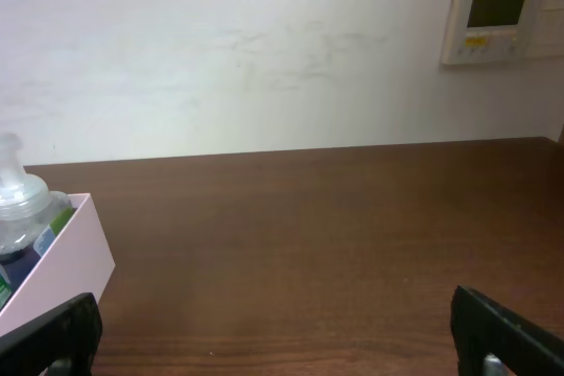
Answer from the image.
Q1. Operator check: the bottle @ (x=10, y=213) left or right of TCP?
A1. left

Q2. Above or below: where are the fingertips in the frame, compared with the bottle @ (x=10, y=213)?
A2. below

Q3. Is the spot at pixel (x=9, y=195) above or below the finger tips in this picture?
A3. above

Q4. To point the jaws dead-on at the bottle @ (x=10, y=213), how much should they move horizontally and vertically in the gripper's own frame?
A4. 19.4cm to the left; 5.5cm down

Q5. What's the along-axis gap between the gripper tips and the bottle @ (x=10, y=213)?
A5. 15.3cm

